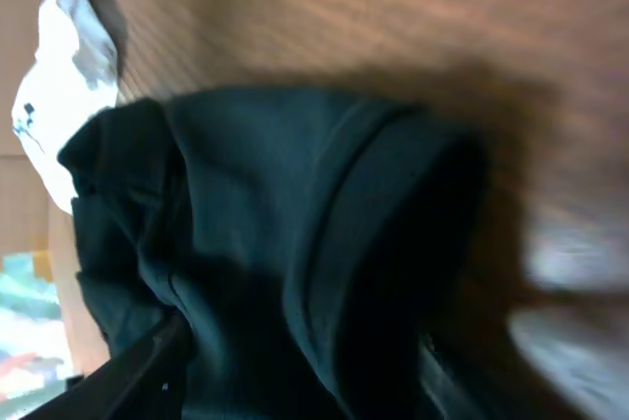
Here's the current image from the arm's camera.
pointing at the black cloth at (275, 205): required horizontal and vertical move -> 0.6 centimeters to the left and 1.4 centimeters up.
